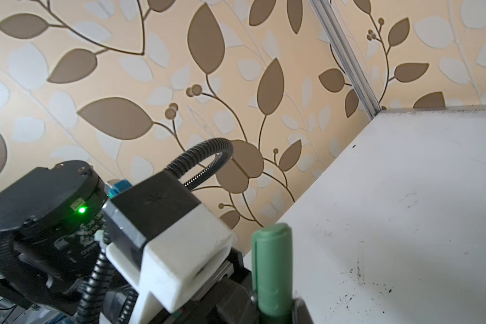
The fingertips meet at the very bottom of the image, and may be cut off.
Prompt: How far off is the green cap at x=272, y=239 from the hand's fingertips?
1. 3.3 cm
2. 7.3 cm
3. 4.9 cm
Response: 1

